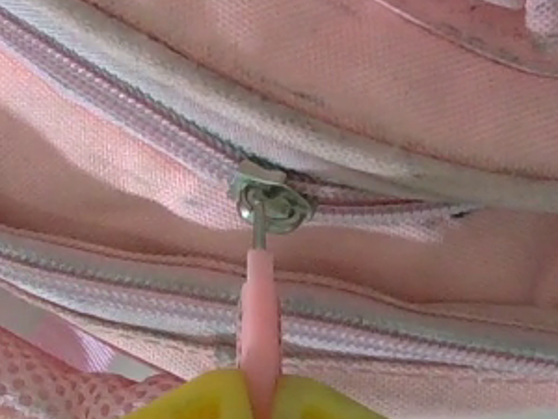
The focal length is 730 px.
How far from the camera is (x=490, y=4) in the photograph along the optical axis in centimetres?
11.3

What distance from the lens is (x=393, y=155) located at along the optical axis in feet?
0.374

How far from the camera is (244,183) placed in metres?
0.122

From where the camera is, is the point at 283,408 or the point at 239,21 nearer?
the point at 283,408

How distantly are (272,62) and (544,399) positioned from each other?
0.082m

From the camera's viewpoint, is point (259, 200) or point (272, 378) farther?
point (259, 200)

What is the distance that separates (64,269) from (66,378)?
2.4 centimetres

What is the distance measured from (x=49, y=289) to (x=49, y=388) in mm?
21

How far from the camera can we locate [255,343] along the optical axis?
0.096 m

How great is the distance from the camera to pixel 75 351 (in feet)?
0.489

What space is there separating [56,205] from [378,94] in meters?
0.065

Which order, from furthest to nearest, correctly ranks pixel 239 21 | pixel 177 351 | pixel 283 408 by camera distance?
pixel 177 351, pixel 239 21, pixel 283 408

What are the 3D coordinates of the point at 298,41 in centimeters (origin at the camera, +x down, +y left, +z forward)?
(-2.7, -0.3, 11.5)

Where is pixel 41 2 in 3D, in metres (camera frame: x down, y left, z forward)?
(-0.033, 0.038, 0.115)

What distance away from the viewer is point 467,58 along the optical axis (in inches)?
4.57

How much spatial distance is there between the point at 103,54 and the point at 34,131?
0.095ft

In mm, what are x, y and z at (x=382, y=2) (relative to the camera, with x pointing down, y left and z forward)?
(-33, -16, 115)

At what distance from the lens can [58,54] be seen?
122 millimetres

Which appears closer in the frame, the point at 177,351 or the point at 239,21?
the point at 239,21

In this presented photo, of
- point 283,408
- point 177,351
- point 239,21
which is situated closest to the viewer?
point 283,408

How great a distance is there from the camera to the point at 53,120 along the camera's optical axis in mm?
133

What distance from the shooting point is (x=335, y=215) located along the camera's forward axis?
124 millimetres
